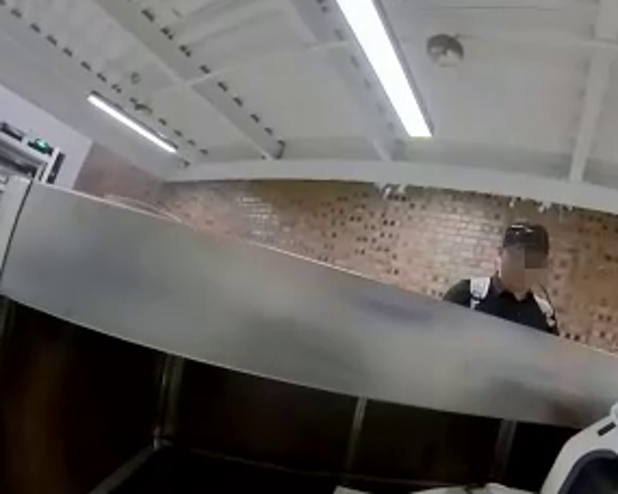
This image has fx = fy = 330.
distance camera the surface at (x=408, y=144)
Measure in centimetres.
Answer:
267.4 cm.
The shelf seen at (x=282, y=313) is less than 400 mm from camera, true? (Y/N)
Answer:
Y.
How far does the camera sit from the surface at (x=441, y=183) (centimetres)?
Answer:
239.4 cm.
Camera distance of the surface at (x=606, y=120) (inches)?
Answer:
57.2 in.
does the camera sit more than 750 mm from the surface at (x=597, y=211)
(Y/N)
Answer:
Y.
